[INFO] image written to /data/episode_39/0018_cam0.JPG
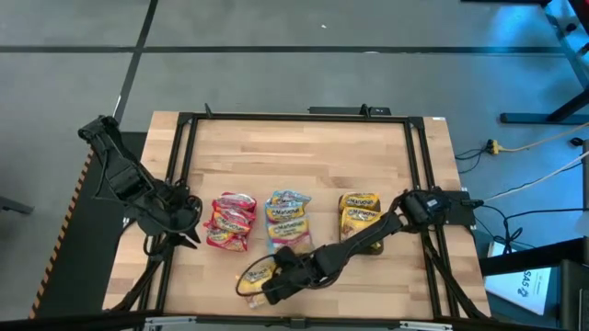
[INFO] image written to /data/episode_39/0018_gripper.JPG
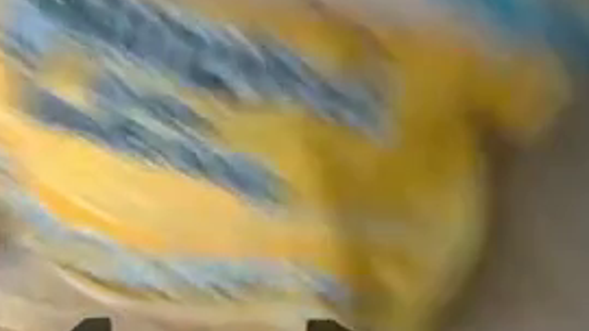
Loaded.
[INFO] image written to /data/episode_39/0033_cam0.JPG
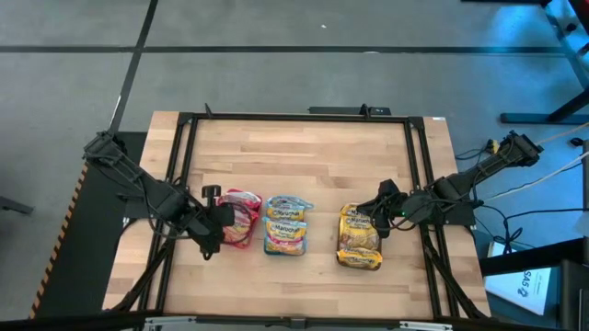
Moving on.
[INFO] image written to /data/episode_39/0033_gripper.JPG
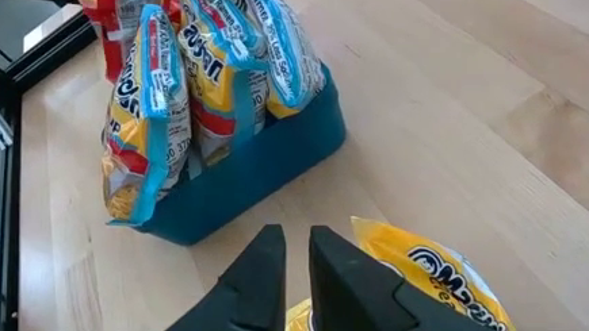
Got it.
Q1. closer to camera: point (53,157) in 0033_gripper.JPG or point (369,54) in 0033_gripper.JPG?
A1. point (369,54) in 0033_gripper.JPG

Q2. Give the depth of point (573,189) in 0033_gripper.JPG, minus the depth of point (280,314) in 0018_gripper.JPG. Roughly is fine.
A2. 133 mm

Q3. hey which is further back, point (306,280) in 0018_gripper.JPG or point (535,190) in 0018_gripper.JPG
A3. point (535,190) in 0018_gripper.JPG

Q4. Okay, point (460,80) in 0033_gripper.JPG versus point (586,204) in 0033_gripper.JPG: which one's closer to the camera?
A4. point (586,204) in 0033_gripper.JPG

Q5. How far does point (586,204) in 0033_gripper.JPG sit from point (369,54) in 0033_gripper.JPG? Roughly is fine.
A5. about 206 mm

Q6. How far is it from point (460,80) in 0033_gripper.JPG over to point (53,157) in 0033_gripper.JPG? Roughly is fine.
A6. about 457 mm

